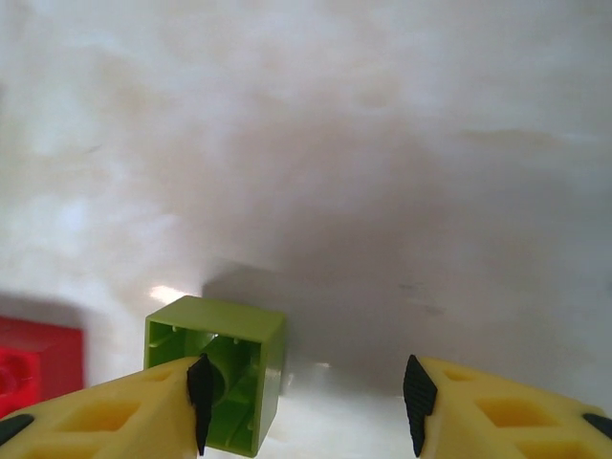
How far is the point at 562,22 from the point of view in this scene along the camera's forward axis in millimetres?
88

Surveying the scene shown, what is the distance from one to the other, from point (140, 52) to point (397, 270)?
0.097 meters

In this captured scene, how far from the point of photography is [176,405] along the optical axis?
71mm

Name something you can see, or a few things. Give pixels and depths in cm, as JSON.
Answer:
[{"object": "worktop", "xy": [382, 143], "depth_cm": 9.9}, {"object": "green brick", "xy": [220, 320], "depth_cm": 9.9}, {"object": "red brick", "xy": [33, 368], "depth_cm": 10.9}]

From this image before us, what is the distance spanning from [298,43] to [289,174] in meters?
0.035

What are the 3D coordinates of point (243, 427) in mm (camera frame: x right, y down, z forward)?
(-17, 52, 99)

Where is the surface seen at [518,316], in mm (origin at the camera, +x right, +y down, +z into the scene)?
(56, 22, 98)

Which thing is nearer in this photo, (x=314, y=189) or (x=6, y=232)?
(x=314, y=189)

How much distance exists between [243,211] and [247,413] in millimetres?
56

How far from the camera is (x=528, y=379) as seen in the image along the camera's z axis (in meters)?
0.099

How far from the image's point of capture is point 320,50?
10.0cm

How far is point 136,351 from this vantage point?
12.2 cm

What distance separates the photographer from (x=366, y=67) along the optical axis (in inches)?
3.85

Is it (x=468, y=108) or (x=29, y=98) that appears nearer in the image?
(x=468, y=108)

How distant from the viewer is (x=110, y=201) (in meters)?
0.118

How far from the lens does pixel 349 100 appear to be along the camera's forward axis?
100 mm

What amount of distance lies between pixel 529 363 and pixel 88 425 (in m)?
0.103
